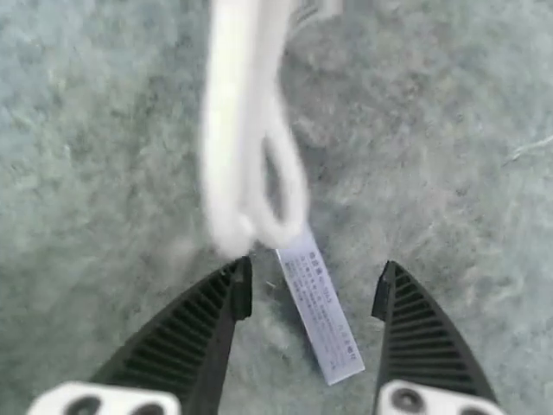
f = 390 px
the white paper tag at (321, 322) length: 2 in
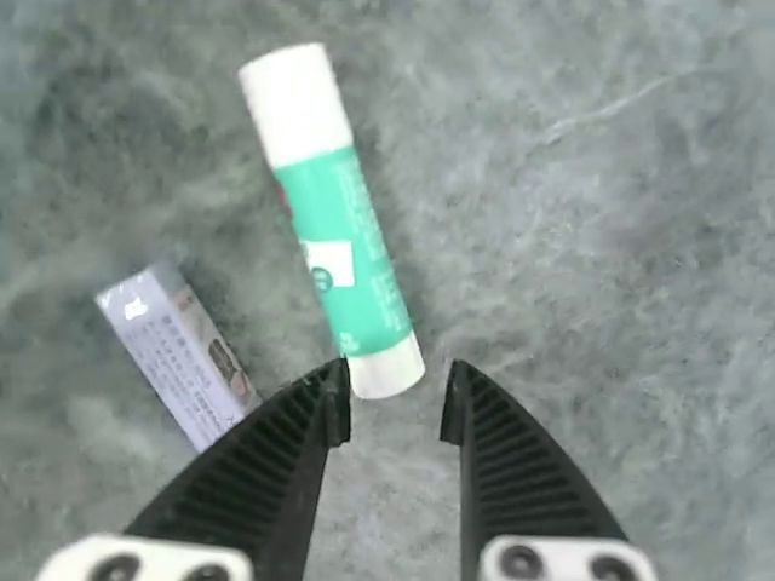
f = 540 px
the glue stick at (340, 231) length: 3 in
